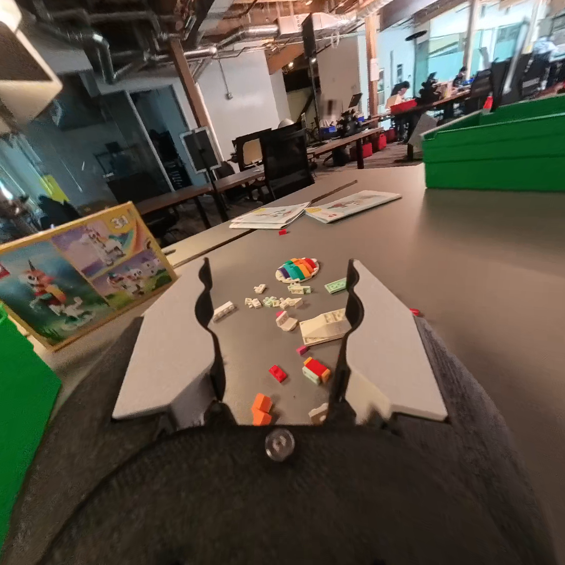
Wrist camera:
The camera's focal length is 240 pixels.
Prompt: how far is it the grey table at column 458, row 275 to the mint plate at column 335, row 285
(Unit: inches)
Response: 5.1 in

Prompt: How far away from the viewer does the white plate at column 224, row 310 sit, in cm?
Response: 29.9 cm

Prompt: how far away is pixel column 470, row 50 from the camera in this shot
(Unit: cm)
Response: 483.1 cm

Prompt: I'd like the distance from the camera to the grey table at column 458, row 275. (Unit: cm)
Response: 25.6 cm

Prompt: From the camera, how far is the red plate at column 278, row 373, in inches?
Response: 8.0 in

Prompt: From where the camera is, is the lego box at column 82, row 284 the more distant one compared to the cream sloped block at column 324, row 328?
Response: Yes

